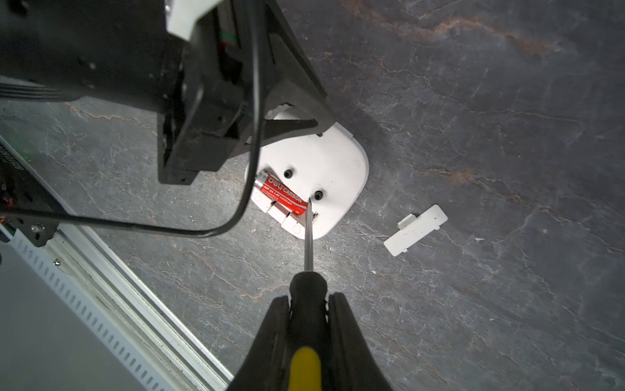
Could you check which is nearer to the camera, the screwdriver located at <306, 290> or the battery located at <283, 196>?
the screwdriver
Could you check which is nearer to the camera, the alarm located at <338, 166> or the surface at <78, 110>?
the alarm located at <338, 166>
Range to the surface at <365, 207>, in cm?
approx. 20.7cm
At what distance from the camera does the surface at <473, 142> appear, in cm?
approx. 18.1cm
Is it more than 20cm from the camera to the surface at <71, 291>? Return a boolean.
true
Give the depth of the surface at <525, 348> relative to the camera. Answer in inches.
approx. 7.8in
